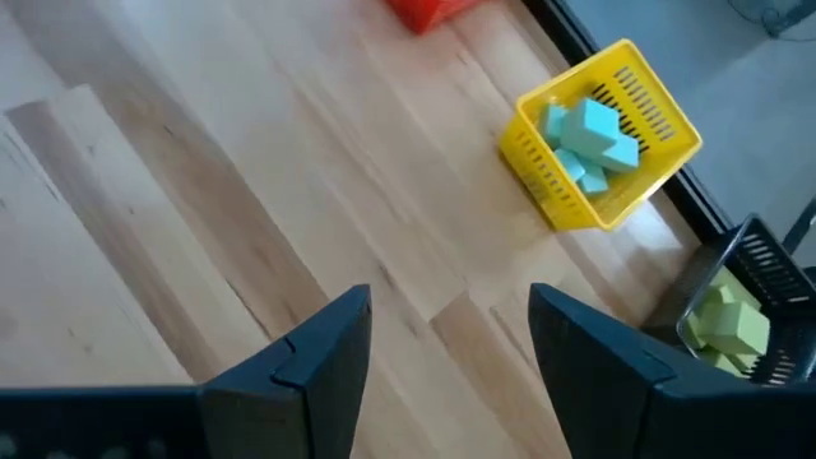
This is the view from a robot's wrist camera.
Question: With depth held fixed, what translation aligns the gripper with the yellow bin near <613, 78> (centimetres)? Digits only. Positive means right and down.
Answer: [+16.8, -5.4]

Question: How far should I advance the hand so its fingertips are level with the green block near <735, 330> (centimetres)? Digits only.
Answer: 15.9

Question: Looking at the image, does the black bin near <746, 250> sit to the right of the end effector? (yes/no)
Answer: yes

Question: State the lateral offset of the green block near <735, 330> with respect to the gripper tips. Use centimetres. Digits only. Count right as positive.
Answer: +22.1

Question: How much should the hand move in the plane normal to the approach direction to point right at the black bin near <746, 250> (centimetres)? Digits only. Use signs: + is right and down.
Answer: [+28.6, +9.0]

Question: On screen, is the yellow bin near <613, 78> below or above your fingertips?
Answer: above

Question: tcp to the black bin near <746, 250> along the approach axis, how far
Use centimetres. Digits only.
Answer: 24.5

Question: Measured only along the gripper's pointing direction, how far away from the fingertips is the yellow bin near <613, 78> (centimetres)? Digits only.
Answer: 30.2

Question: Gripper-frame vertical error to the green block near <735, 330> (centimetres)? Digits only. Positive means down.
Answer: +11.7

